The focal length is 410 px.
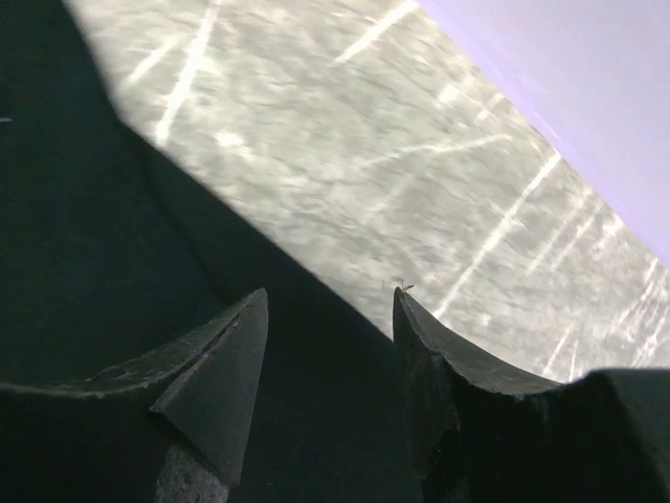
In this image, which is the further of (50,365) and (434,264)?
(434,264)

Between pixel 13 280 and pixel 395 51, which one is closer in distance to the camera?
pixel 13 280

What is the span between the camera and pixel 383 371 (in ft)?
0.776

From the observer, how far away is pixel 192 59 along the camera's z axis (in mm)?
182

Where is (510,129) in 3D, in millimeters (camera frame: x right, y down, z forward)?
(111, -79, 271)

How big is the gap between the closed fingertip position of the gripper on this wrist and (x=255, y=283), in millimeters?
60

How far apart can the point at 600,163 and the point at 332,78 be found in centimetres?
21.0

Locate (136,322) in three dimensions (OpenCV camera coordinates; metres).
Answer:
(-0.088, 0.031, 0.174)

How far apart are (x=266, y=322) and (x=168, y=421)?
0.081 meters

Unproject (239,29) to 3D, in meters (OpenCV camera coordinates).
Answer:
(-0.048, -0.102, 0.190)

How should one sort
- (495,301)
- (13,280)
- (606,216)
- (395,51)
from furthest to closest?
(606,216)
(495,301)
(395,51)
(13,280)

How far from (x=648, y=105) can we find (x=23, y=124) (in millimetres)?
303

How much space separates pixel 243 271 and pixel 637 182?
28.3cm

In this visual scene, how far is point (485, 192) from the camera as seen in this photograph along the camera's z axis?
26.6 centimetres

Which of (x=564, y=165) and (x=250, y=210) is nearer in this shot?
(x=250, y=210)

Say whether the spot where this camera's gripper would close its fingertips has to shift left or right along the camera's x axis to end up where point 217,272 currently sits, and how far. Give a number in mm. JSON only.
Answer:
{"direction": "left", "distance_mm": 52}

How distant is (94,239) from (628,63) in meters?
0.269

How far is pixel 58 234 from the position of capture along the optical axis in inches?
6.26

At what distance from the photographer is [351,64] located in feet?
0.711

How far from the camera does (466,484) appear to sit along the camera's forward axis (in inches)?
2.68

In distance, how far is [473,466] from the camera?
62mm

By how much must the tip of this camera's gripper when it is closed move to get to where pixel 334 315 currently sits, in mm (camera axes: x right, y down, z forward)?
(1, 17, 71)

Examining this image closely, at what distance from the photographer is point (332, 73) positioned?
0.213 meters

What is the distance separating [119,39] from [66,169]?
0.059 meters

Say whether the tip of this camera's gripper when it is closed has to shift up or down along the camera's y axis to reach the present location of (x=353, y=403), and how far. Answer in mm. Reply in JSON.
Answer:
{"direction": "down", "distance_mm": 67}

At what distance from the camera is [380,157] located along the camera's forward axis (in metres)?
0.229

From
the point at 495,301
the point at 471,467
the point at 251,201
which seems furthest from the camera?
the point at 495,301
